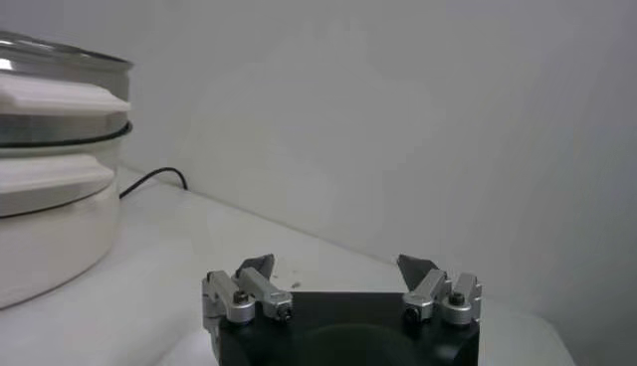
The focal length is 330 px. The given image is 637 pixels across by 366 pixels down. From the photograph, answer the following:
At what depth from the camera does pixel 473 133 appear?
18.23 inches

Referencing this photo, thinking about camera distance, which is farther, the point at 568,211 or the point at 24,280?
the point at 568,211

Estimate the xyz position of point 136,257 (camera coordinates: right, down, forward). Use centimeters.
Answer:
(-22.3, 8.4, 39.4)

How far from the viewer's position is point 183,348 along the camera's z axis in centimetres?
28.3

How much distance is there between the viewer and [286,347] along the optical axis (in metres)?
0.13

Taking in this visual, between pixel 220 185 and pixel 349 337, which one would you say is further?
pixel 220 185

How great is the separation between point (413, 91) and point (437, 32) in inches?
3.29

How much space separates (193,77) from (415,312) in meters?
0.58

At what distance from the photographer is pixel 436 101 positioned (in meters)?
0.47

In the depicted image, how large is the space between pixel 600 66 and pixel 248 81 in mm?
495

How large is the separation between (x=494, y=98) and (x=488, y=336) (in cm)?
31.1

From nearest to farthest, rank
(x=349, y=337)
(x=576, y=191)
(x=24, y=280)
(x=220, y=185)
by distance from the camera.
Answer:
(x=349, y=337) → (x=24, y=280) → (x=576, y=191) → (x=220, y=185)

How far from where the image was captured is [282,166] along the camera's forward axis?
1.873 ft

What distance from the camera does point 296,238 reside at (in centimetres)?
54.7

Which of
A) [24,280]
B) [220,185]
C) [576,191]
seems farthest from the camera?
[220,185]

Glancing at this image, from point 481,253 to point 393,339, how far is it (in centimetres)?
41.9

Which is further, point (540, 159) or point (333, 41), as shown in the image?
point (333, 41)

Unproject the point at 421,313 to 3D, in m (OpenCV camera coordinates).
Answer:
(0.045, 0.058, 0.149)

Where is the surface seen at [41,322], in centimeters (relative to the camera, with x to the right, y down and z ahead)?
(-23.6, 11.4, 27.6)

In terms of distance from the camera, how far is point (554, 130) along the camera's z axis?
43.2 cm

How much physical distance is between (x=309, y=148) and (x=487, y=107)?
27.1 centimetres

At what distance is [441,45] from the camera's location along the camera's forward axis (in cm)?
45.3

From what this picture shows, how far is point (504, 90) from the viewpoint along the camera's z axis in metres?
0.44
